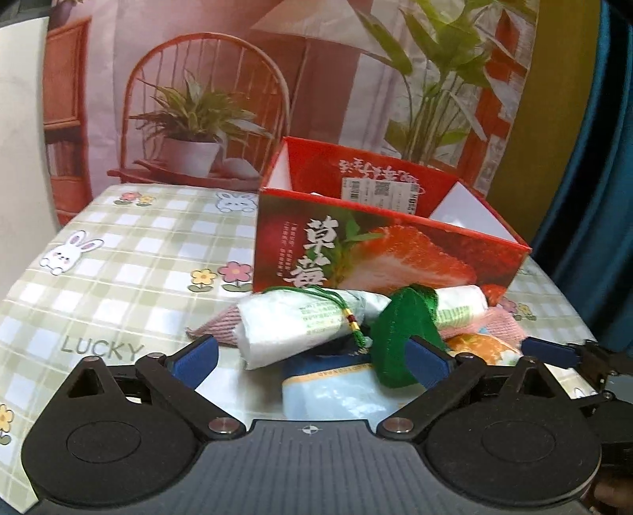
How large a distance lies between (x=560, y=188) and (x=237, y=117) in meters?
0.835

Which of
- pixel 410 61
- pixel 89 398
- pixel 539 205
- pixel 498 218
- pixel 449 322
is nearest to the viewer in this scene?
pixel 89 398

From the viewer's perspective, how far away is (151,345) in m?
0.224

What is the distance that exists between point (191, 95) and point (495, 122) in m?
0.647

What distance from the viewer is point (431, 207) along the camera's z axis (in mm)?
457

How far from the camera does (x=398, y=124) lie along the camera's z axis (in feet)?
1.733

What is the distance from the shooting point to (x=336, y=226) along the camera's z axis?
0.805 feet

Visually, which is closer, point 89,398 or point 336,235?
point 89,398

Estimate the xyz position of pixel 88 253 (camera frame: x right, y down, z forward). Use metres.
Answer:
(-0.280, -0.013, 0.296)

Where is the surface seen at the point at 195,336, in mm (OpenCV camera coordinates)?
(-102, 63, 241)

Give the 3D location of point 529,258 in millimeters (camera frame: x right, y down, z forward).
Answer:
(484, -12, 526)

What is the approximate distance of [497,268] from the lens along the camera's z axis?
26.8 centimetres

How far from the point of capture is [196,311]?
267 mm

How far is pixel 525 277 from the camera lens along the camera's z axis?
17.77 inches

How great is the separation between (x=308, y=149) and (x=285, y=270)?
0.710 ft

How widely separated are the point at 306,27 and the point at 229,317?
51.9 centimetres

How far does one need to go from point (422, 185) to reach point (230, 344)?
36.8 centimetres

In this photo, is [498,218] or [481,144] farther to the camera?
[481,144]

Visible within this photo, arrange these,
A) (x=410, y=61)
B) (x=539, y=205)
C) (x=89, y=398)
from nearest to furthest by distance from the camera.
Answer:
(x=89, y=398) → (x=410, y=61) → (x=539, y=205)

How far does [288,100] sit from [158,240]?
36.2 cm

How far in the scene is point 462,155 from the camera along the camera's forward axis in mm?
556

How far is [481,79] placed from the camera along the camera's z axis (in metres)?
0.450

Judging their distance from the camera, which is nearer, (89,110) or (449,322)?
(449,322)
